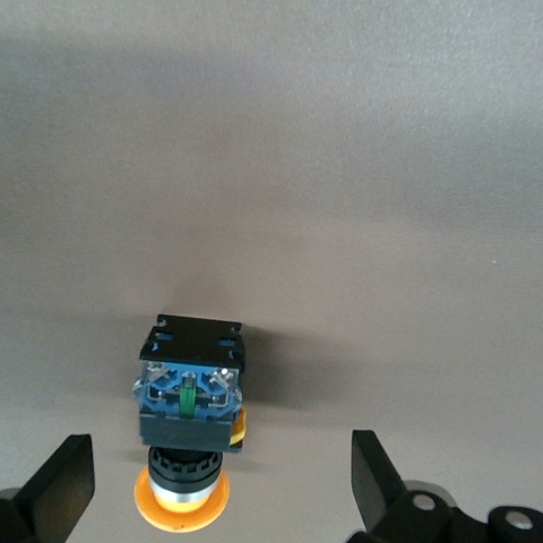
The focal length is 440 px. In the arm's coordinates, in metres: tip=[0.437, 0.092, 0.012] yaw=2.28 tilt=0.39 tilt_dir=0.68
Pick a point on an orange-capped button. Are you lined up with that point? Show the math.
Orange-capped button: pixel (187, 431)
Where the gripper would land: (224, 442)
Gap right in the picture ~ -0.013 m
Gap up in the picture ~ 0.011 m
Picture right, in the arm's axes = (cos(yaw), sin(yaw)) = (cos(2.28), sin(2.28)) = (-0.651, 0.759)
Picture up, in the arm's axes = (-sin(yaw), cos(yaw)) = (-0.759, -0.651)
Move = gap right * picture right + gap up * picture up = -0.013 * (-0.651, 0.759) + 0.011 * (-0.759, -0.651) = (0.000, -0.017) m
New position = tip + move = (0.437, 0.092) + (0.000, -0.017) = (0.437, 0.075) m
Length of the move = sqrt(0.000**2 + (-0.017)**2) = 0.017 m
Lined up (within 0.02 m)? 0.017 < 0.02, so yes
